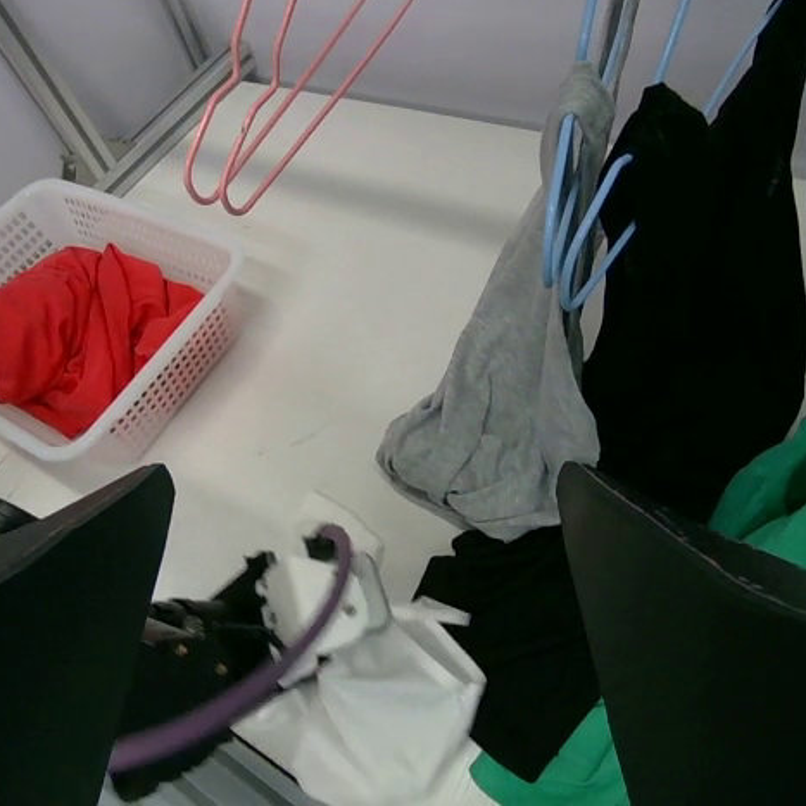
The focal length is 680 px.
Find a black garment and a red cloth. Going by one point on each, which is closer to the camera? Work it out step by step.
Black garment: at (525, 634), depth ~ 47.2 cm
Red cloth: at (76, 323), depth ~ 66.7 cm
Comparison: 47.2 < 66.7
Closer to the camera: black garment
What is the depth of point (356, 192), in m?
0.81
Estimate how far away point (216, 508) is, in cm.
60.9
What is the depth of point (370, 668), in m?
0.45
